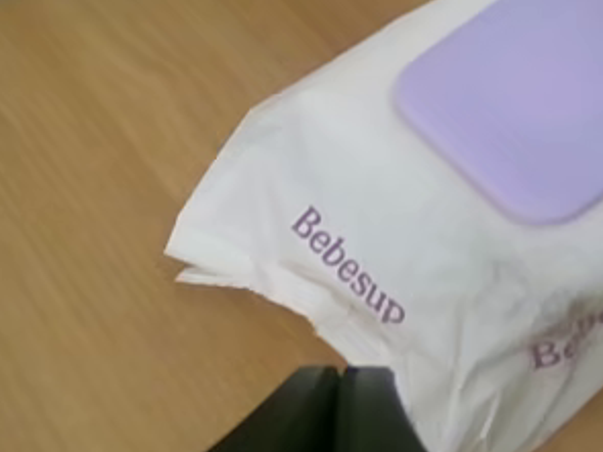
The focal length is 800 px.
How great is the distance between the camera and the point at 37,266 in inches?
11.49

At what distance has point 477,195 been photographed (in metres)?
0.200

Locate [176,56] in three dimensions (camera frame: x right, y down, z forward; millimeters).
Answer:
(-50, -69, 332)

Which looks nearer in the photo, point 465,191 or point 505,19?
point 465,191

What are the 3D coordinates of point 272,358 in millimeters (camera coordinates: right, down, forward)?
(-8, 43, 264)

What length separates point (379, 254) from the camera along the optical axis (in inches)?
8.12

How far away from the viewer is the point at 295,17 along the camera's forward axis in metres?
0.336

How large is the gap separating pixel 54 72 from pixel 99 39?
23 mm

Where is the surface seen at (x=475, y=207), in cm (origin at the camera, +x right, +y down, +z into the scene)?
(4.4, -0.5, 19.9)

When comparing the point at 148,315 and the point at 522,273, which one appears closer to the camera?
the point at 522,273

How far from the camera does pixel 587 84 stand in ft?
0.681

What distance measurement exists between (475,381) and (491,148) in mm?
60

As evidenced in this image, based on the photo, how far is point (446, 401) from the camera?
188mm

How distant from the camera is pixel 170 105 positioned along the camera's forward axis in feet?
1.051

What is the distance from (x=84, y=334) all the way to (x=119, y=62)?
11.7 centimetres

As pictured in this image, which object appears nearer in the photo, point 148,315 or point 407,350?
point 407,350

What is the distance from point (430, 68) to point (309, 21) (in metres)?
0.126

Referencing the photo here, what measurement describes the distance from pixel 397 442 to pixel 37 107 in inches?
10.52

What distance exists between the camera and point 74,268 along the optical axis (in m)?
0.289

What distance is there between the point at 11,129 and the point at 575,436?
0.235 m

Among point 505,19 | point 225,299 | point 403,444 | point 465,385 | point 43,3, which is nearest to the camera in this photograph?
point 403,444

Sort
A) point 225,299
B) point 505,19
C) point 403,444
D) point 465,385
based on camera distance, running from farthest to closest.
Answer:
point 225,299 > point 505,19 > point 465,385 > point 403,444

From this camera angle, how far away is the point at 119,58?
0.336m
